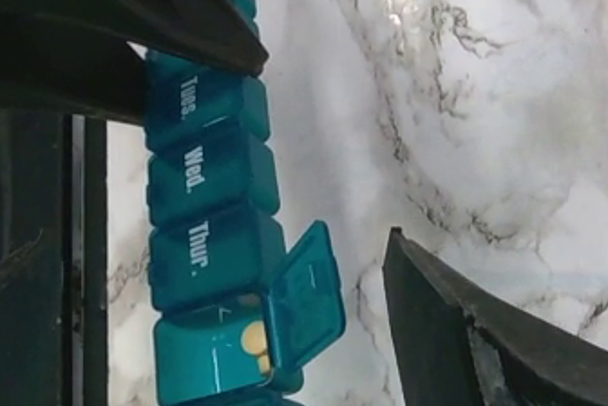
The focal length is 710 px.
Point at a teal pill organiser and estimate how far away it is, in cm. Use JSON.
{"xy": [219, 348], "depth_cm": 19.6}
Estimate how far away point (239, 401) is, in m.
0.186
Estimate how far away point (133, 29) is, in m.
0.207
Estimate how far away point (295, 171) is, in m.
0.335
